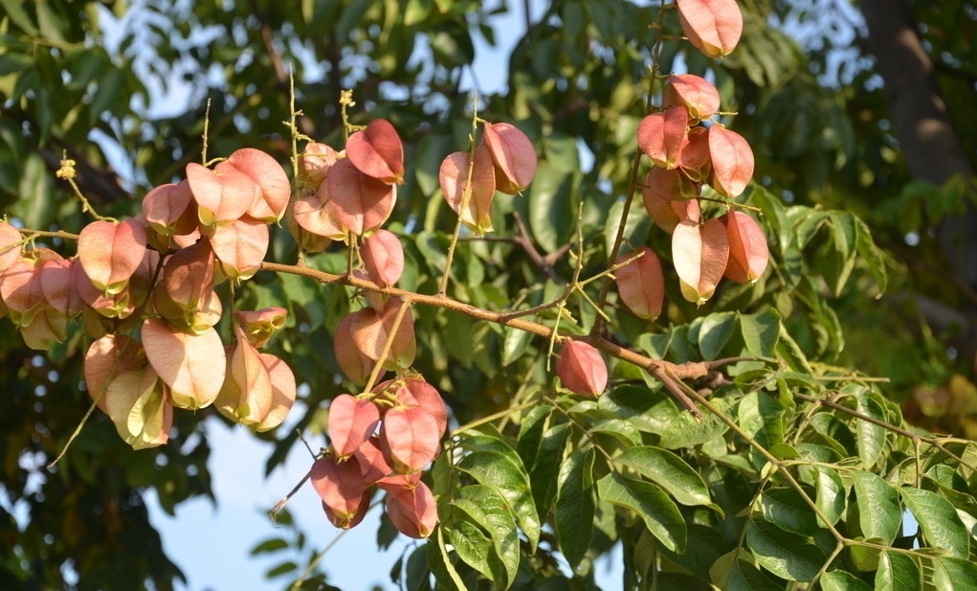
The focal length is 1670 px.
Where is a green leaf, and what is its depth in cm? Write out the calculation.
Position in the image: (575, 505)
Opposite edges: (572, 567), (578, 449)
Span in pixels = √((578 − 572)² + (567 − 449)²) = 118 px
Physical span ≈ 7.1 cm
Depth = focal length × physical span / span in pixels = 1670 × 7.1 / 118 = 100.5 cm
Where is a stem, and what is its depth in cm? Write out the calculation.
Position in the image: (634, 175)
Opposite edges: (596, 333), (663, 2)
Span in pixels = √((663 − 596)² + (333 − 2)²) = 338 px
Physical span ≈ 18.8 cm
Depth = focal length × physical span / span in pixels = 1670 × 18.8 / 338 = 92.9 cm
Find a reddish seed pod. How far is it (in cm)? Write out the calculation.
Position in the image: (699, 258)
Opposite edges: (697, 304), (702, 223)
Span in pixels = √((702 − 697)² + (304 − 223)²) = 81 px
Physical span ≈ 4.4 cm
Depth = focal length × physical span / span in pixels = 1670 × 4.4 / 81 = 90.7 cm
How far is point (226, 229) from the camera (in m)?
0.860
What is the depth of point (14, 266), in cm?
89.4
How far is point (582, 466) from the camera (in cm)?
100.3
